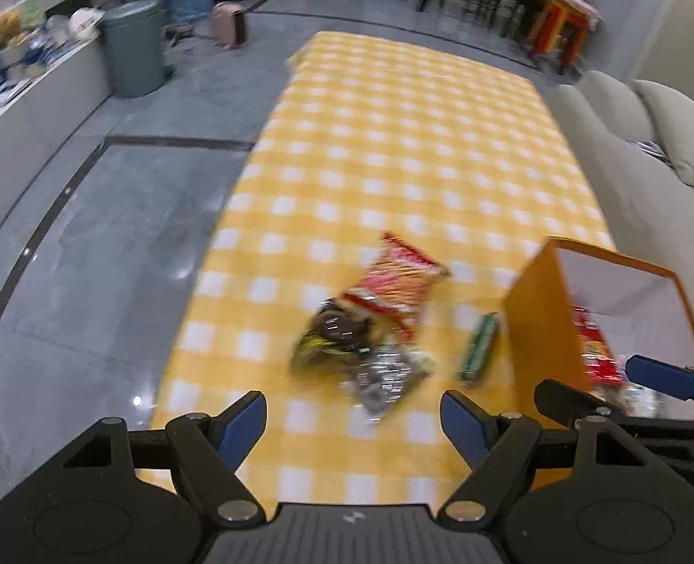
- less depth (the beige sofa near (663, 176) vs pixel (598, 429)): Pixel (598, 429)
- the orange-red snack bag near (398, 280) vs the grey bin near (135, 47) nearer camera: The orange-red snack bag
- the dark packet near (333, 330) distance from lens: 352mm
- nearer the camera, the silvery packet near (385, 379) or the table near (282, 244): The silvery packet
- farther one between pixel (475, 26) and the green bar near (479, 345): Pixel (475, 26)
- camera-to-pixel (126, 8) distance: 1071mm
- pixel (525, 403) z-depth: 337mm
- 3D distance between the table near (282, 244) and the silvery packet near (385, 379): 197mm
